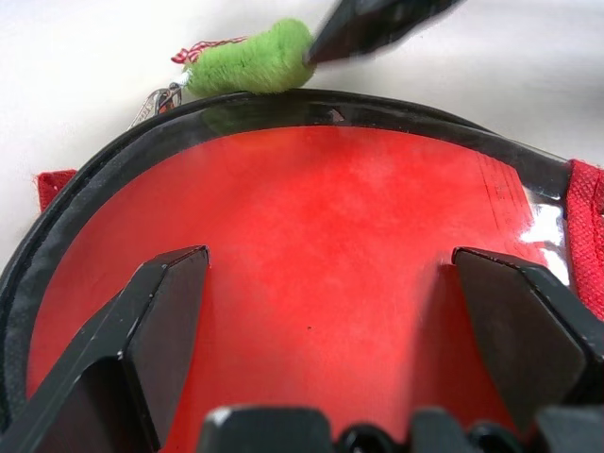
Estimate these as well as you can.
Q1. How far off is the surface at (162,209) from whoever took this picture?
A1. 11.5 cm

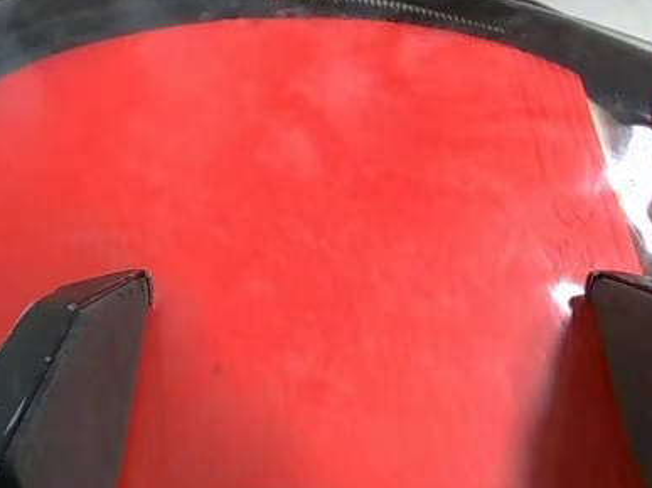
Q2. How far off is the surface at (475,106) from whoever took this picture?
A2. 12.5 cm

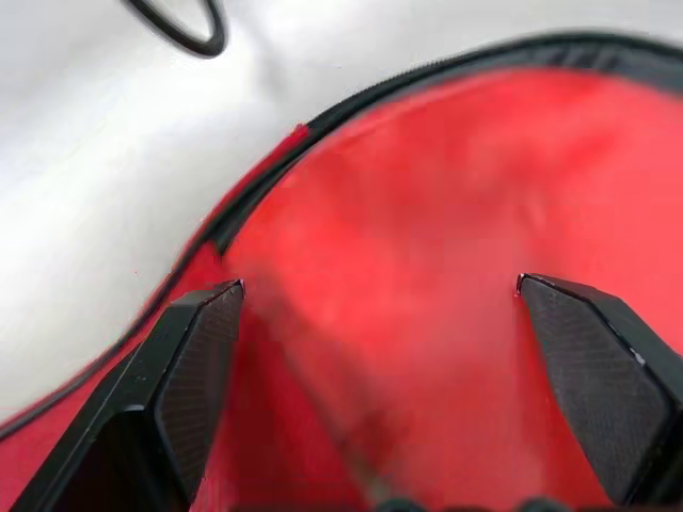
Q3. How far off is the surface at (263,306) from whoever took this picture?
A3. 10.7 cm

